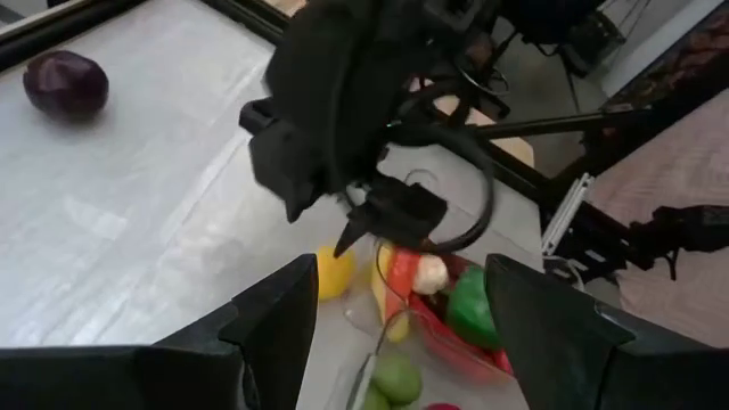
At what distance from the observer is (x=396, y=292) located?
1.300ft

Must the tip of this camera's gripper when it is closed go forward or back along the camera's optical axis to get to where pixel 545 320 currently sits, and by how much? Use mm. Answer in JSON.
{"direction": "back", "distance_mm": 34}

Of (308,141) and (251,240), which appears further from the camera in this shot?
(251,240)

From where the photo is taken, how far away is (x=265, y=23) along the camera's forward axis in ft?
1.987

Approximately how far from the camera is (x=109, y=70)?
1.418 ft

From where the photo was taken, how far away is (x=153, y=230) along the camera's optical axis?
0.357 m

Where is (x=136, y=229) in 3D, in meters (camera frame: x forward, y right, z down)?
(0.350, -0.222, 0.020)

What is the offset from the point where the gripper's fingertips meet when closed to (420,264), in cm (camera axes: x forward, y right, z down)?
(30.2, 4.9, 4.3)

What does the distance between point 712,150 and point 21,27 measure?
3.026 m

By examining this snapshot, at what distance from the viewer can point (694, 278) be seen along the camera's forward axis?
6.045 feet

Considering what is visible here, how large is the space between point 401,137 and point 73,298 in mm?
295

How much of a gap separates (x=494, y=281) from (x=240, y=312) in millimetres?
65

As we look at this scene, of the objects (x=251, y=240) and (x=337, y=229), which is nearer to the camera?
(x=251, y=240)

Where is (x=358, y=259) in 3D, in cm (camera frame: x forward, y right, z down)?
(44.6, -1.2, 6.0)

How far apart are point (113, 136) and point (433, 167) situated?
44.2 cm

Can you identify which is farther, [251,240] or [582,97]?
[582,97]

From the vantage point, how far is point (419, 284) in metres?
0.411

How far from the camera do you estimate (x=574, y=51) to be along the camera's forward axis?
4.536 metres

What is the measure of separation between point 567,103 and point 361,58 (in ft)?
13.123

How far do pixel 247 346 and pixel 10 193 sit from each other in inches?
15.47

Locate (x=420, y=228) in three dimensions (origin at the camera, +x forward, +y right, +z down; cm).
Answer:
(26.1, 3.7, 1.4)

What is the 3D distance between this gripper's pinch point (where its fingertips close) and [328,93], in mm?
108

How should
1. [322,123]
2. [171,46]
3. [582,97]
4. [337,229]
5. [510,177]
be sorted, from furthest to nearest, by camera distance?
1. [582,97]
2. [510,177]
3. [171,46]
4. [337,229]
5. [322,123]

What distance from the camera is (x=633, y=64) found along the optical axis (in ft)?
13.929

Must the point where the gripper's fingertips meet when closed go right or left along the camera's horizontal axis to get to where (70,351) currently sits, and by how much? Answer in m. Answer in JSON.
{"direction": "left", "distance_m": 0.040}

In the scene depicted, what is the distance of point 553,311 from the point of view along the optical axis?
0.072m

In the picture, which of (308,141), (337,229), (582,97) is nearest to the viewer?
(308,141)
